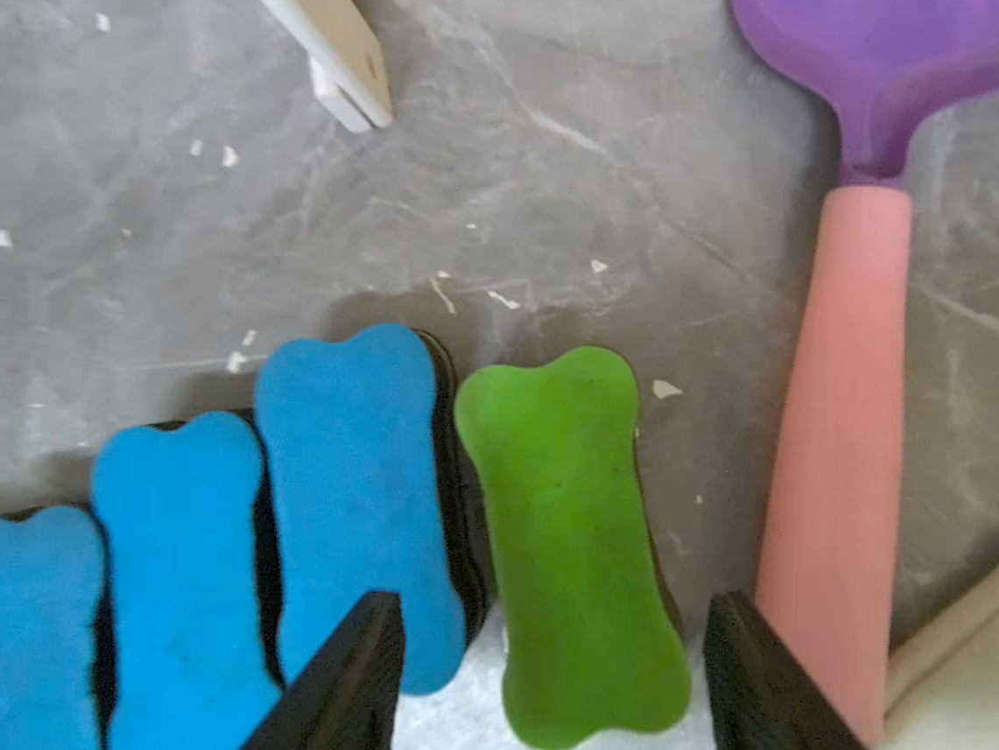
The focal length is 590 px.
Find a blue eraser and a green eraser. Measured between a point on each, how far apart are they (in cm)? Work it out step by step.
Blue eraser: pixel (20, 574), depth ≈ 12.8 cm
Green eraser: pixel (545, 424), depth ≈ 12.0 cm
Difference across the image ≈ 11.8 cm
Depth difference = 12.8 − 12.0 = 0.8 cm
Total distance = √(difference across the image² + depth difference²) = √(11.8² + 0.8²) = 11.8 cm
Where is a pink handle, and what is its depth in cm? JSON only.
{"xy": [832, 519], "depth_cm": 11.7}
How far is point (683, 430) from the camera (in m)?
0.138
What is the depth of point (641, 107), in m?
0.147
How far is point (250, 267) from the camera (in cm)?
15.0
